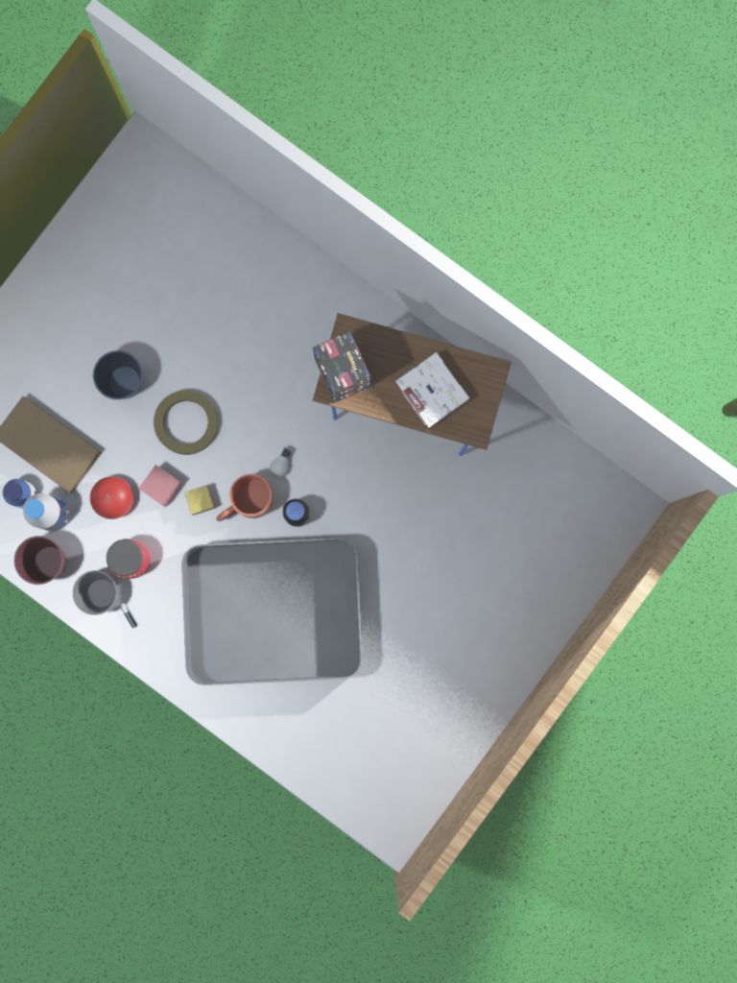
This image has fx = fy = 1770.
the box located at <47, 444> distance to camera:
2.98 m
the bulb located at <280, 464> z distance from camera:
2.99 m
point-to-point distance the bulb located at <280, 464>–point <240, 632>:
0.29 m
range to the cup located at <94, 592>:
3.00 m
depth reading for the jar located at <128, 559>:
2.91 m
